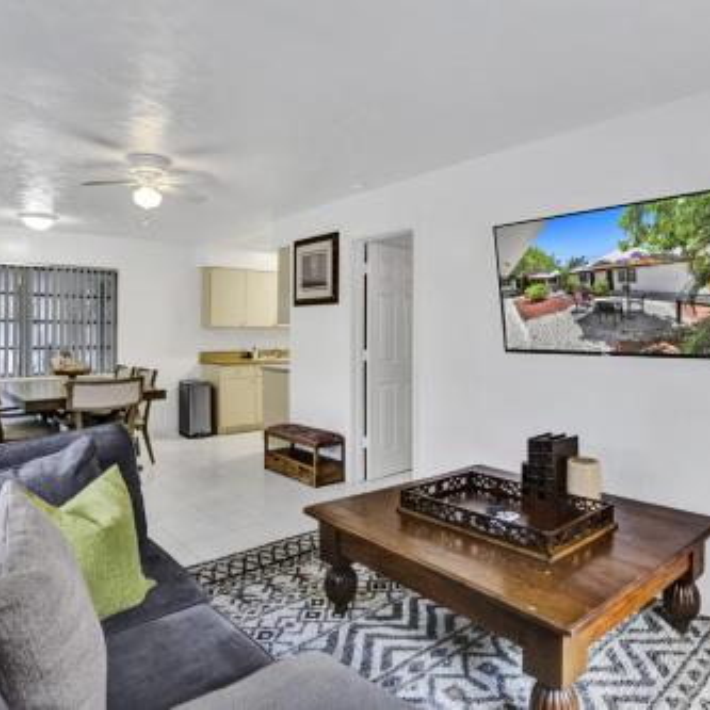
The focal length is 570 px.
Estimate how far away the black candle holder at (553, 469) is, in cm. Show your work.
Edge pixels: (549, 432), (549, 498)
Physical size ≈ 27.0 cm
Size in pixels = 498 − 432 = 66 px
Distance = focal length × physical size ÷ size in pixels = 570 × 27.0 ÷ 66 = 233.2 cm
